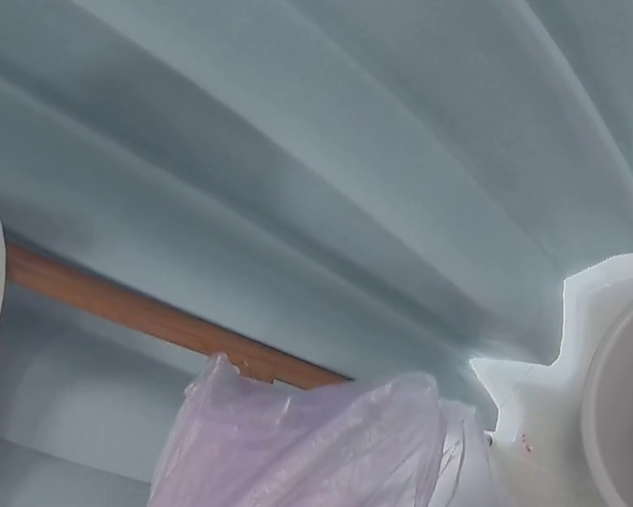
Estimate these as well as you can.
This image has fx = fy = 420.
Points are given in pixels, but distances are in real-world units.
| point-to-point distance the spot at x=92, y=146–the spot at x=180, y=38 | 5.7 inches |
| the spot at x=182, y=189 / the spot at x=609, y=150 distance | 17.2 inches |
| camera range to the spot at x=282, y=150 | 13.6 inches |
